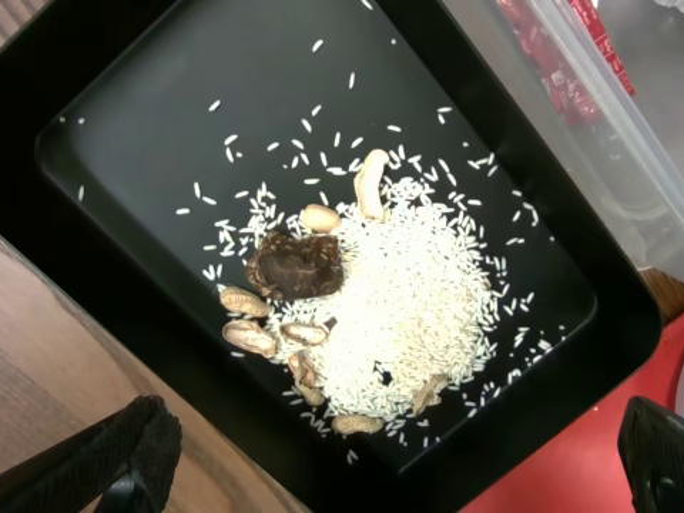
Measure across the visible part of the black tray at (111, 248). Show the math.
Actual size ≈ 18.8 cm
Edges: (165, 379), (466, 41)
Size in the image = √((466 − 165)² + (379 − 41)²) = 453 px
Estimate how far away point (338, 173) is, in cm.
21.9
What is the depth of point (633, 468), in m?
0.09
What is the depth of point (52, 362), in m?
0.23
